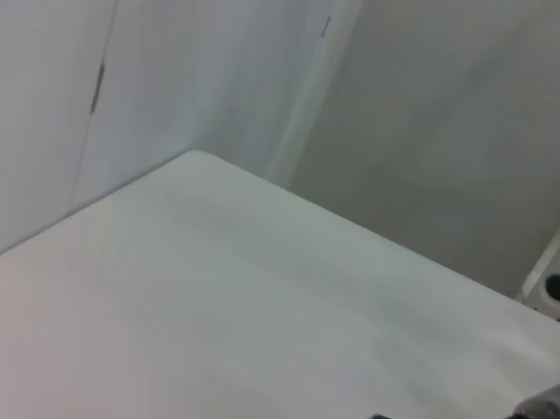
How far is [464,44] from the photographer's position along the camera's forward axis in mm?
1284

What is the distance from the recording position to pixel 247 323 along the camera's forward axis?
0.531 metres

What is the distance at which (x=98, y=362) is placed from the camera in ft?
1.437

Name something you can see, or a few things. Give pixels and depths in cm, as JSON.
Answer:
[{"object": "bare table", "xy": [222, 305], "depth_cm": 53.9}]

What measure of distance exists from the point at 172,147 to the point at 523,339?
1.407 feet

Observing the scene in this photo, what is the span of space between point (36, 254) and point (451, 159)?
1.035 m

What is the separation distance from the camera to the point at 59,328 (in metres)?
0.452

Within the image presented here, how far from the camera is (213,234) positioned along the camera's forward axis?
0.627m

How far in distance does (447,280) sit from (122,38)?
441 millimetres

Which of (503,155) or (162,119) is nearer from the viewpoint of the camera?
(162,119)

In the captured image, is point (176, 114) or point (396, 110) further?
point (396, 110)

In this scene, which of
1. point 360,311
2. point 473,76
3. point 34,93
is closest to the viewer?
point 34,93

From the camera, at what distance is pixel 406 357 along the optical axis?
57.6 centimetres

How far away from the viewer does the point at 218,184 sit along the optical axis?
2.361 ft

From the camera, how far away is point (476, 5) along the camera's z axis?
1256mm

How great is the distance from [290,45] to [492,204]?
0.697 metres

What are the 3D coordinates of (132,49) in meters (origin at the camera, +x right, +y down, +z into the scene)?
(-0.117, -0.127, 0.509)

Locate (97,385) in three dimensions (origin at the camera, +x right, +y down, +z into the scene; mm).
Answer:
(-120, 116, 421)
